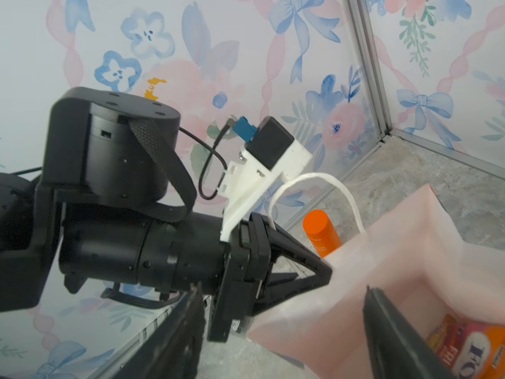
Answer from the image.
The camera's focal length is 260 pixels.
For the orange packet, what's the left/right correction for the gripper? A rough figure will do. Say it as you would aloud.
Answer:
Right by fifteen centimetres
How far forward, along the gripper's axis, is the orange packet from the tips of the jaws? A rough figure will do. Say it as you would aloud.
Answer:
Four centimetres
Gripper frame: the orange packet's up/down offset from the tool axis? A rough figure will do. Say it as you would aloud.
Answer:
Down by thirteen centimetres
